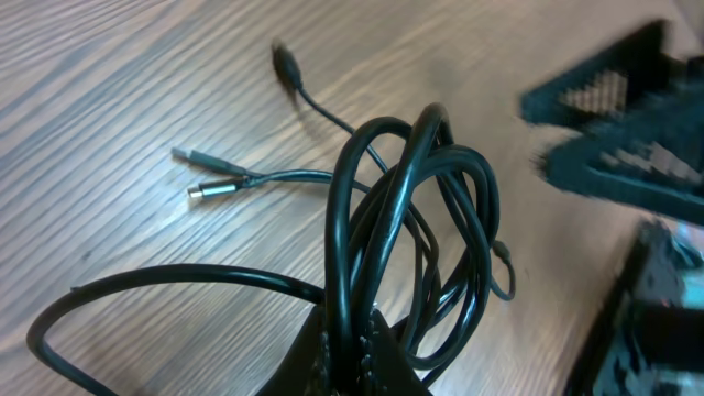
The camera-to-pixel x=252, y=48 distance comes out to 28.5 cm.
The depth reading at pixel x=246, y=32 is 28.6 cm.
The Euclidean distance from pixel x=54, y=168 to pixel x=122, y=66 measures 8.2 cm.
